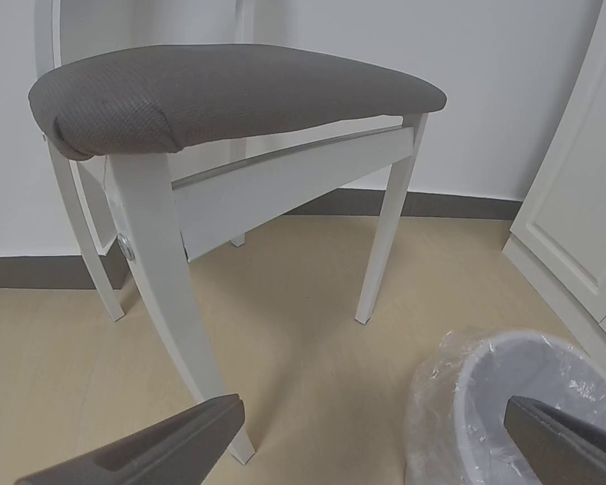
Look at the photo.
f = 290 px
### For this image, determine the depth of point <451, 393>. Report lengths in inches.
8.3

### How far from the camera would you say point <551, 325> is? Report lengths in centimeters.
54.7

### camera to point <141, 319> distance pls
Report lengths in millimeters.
544

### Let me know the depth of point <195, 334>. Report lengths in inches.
7.2

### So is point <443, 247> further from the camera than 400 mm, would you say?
Yes

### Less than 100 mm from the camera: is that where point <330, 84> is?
No

